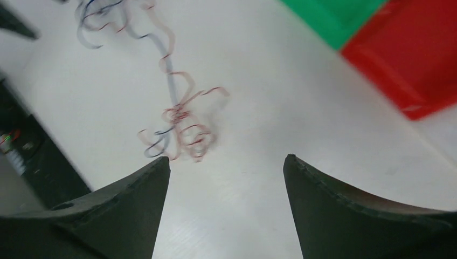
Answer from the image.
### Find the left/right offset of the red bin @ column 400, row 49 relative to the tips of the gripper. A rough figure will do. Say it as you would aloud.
two hundred fifteen millimetres to the right

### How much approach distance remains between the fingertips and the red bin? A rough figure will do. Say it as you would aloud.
one hundred seventy-nine millimetres

